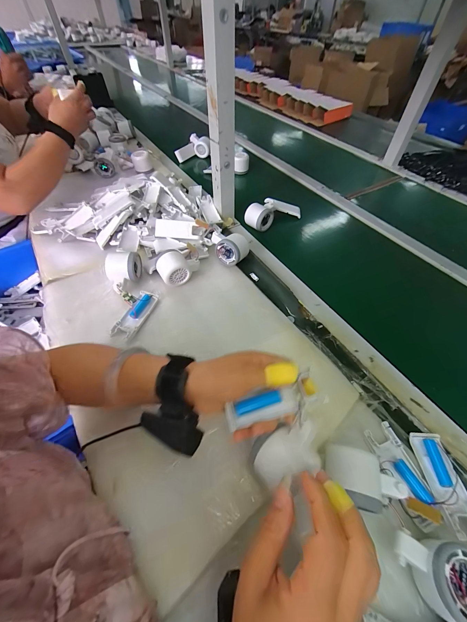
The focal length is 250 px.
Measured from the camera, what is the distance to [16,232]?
0.685m

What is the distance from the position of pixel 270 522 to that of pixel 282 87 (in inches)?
73.96

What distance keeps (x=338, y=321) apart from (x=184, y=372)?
31.7cm

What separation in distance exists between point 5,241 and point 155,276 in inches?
19.85

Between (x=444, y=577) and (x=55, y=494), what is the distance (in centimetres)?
35.6

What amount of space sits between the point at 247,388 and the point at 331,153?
1162mm

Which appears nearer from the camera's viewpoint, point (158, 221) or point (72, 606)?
point (72, 606)

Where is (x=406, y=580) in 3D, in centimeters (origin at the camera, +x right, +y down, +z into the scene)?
(18.2, 28.0, 29.0)

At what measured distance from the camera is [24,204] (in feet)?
2.179

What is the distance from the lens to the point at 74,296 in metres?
0.493

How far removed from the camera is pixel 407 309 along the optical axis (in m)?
0.766

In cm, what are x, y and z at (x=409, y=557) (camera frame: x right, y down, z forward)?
(17.5, 24.0, 27.0)

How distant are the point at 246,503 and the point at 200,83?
2508 mm

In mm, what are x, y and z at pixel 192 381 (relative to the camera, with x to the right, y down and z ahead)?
(-42, 70, 271)

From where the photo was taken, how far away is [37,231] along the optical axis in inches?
22.67

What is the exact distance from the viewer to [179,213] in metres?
0.582

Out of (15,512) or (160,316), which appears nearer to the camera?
(15,512)

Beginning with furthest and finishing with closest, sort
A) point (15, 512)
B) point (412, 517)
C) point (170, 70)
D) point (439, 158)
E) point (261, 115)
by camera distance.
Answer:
point (170, 70) → point (261, 115) → point (439, 158) → point (412, 517) → point (15, 512)

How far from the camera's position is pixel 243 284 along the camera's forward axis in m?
0.519

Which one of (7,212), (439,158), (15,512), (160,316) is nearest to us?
(15,512)

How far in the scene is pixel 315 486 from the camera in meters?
0.203

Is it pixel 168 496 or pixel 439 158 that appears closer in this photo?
pixel 168 496

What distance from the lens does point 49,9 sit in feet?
5.300
